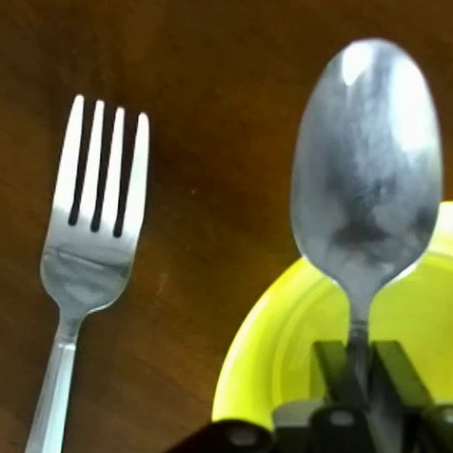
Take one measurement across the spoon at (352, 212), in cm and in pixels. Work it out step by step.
True size: about 3.2 cm
Edges: (290, 204), (434, 223)
Apparent size = sqrt((434 - 290)^2 + (223 - 204)^2) = 145 px
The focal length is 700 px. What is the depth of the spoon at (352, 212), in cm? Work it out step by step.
Distance = focal length * true size / apparent size = 700 * 3.2 / 145 = 15.4 cm
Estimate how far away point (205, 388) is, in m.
0.23
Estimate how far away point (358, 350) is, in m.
0.17
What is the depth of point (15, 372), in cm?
22.6
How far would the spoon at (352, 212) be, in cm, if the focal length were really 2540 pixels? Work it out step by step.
Distance = focal length * true size / apparent size = 2540 * 3.2 / 145 = 56.1 cm
